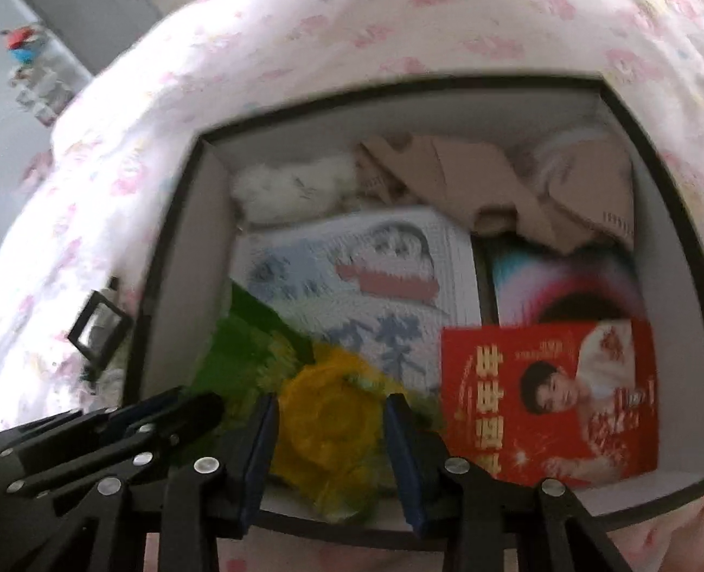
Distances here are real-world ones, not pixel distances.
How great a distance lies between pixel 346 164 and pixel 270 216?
0.07 metres

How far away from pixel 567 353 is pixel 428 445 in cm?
11.7

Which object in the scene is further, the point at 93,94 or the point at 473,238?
the point at 93,94

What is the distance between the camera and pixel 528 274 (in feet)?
0.58

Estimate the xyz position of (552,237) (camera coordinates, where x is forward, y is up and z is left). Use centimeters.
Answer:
(16.2, 2.9, -11.3)

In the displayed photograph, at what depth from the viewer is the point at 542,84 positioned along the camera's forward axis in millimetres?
158

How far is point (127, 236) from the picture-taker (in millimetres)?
343

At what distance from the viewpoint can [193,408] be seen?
0.14 meters

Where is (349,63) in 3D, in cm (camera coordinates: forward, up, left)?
(36.7, 29.3, -0.1)

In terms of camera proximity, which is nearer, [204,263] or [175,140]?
[204,263]

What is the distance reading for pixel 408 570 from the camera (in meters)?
0.14

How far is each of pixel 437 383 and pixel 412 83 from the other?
0.584 ft

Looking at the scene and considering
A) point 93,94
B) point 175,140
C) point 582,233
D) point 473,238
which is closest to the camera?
point 582,233

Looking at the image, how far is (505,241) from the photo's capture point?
0.19m

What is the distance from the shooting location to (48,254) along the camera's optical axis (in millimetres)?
405

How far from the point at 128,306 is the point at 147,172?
0.645 feet

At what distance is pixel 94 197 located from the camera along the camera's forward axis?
0.41 metres

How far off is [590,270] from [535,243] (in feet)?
0.13

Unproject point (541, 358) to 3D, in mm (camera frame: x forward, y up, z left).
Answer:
(154, -36, -102)

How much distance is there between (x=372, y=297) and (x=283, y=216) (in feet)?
0.29

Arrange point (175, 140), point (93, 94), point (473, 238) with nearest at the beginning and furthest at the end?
point (473, 238), point (175, 140), point (93, 94)

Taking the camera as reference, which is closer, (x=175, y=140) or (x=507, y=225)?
(x=507, y=225)

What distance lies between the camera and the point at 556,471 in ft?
0.42
